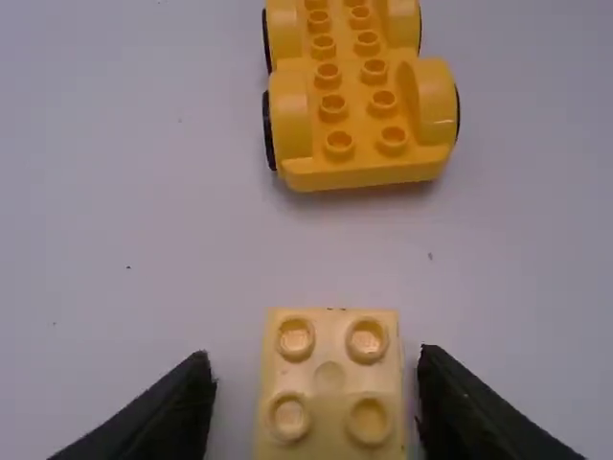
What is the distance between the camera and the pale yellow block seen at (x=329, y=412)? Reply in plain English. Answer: The pale yellow block seen at (x=329, y=412) sits 80 mm from the camera.
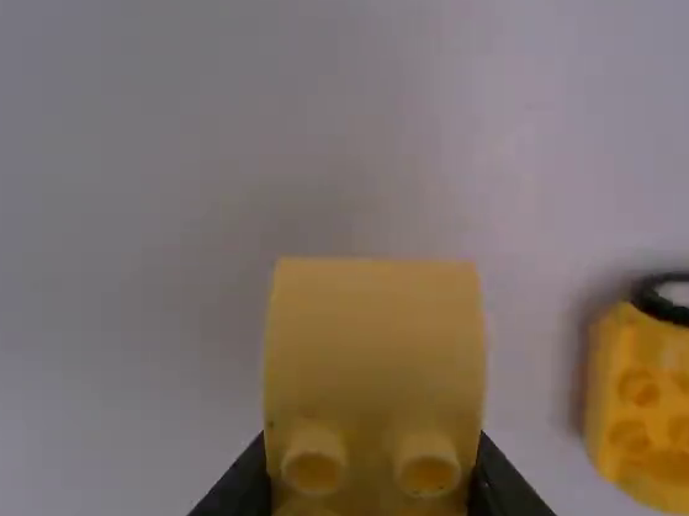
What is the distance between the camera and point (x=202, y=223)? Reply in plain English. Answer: Point (x=202, y=223) sits 128 mm from the camera.
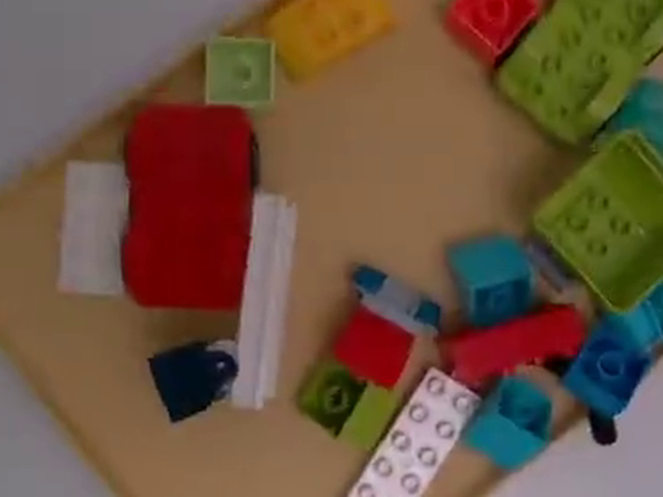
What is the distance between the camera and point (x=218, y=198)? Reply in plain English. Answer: Point (x=218, y=198) sits 327 mm from the camera.
